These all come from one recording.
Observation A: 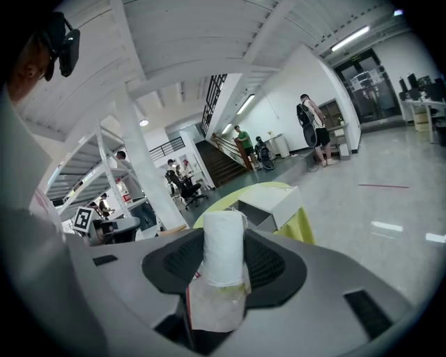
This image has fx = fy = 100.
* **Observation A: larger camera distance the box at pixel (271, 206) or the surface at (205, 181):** the surface at (205, 181)
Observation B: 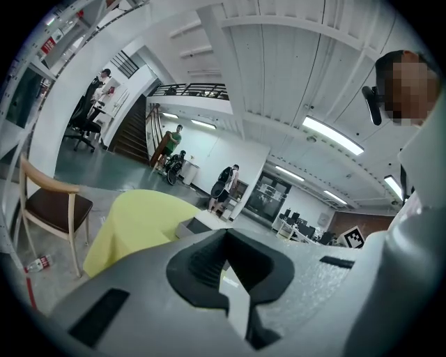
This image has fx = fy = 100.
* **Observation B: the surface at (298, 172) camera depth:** 3.76 m
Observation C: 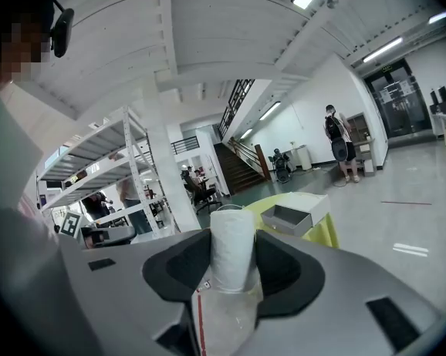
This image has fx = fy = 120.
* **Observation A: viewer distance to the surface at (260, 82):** 2.67 m
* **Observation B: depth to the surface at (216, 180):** 3.68 m
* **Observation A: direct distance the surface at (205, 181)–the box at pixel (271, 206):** 3.62 m
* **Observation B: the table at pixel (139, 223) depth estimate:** 0.30 m
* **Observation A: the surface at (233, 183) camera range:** 3.05 m
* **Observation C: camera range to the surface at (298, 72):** 1.81 m
